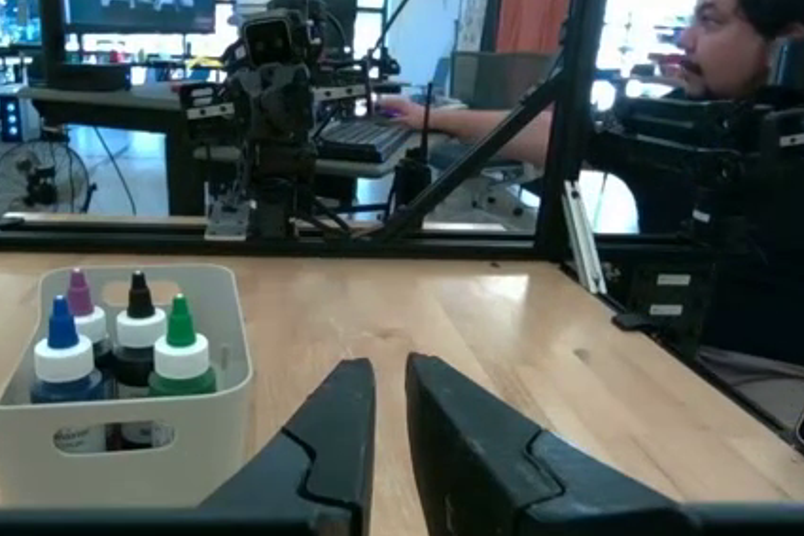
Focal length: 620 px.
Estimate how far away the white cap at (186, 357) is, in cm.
30.4
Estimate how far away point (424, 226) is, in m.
0.849
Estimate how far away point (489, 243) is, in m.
0.805
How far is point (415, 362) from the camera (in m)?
0.104
